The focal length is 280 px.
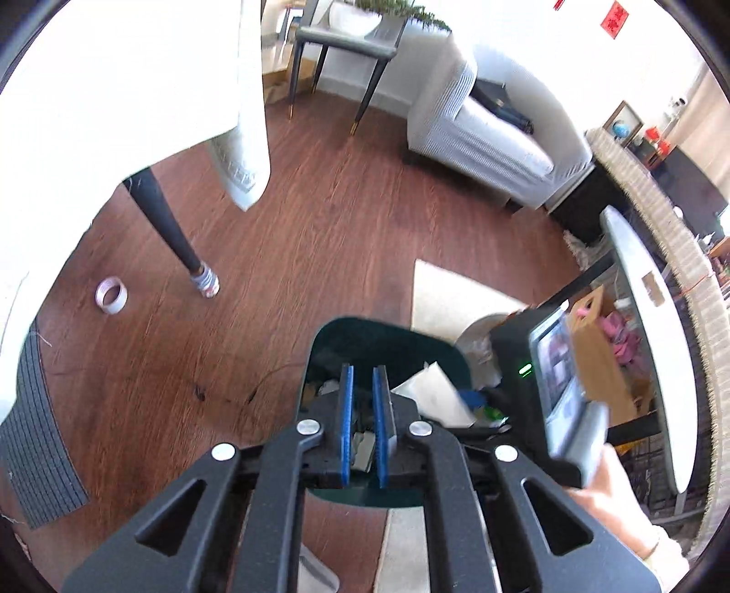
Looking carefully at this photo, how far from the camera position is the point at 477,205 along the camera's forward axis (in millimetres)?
1101

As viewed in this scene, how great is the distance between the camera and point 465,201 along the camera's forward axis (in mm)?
1077

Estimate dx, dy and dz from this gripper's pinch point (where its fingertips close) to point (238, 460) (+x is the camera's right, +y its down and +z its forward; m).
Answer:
(-0.034, 0.008, -0.069)

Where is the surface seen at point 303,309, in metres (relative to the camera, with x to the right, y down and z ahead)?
(-0.137, 0.016, 0.637)

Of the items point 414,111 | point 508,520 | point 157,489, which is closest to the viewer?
point 508,520

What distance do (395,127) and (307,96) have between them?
50.2cm

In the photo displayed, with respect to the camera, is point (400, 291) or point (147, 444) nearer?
point (147, 444)

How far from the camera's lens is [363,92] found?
4.092 feet

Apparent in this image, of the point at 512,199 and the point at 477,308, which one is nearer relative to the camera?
the point at 477,308

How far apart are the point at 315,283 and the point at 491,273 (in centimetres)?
61.3

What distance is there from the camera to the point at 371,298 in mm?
708

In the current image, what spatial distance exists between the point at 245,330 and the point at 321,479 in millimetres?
562

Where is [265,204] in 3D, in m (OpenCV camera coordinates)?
(-0.283, -0.287, 0.748)

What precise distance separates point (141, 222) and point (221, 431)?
61.2cm

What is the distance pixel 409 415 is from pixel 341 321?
0.836 feet

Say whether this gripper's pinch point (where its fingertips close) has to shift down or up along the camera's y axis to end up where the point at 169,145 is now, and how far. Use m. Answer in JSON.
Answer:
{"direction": "up", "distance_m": 0.168}

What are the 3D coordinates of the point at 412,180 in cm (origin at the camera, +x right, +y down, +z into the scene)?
(19.7, -48.3, 102.4)

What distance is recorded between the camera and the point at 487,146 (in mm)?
855

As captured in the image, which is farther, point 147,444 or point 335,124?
point 335,124

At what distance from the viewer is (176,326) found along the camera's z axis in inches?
20.36

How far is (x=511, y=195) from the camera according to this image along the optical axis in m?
1.034

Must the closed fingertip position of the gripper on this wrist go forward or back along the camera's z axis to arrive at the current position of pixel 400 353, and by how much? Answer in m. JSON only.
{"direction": "forward", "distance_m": 0.286}

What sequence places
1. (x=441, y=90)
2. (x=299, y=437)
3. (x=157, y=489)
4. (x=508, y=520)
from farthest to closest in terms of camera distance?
(x=441, y=90), (x=157, y=489), (x=299, y=437), (x=508, y=520)

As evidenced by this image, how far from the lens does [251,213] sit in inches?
28.23

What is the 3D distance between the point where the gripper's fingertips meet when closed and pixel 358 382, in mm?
437

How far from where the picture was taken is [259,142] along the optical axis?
11.40 inches

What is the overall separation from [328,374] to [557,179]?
3.804 ft
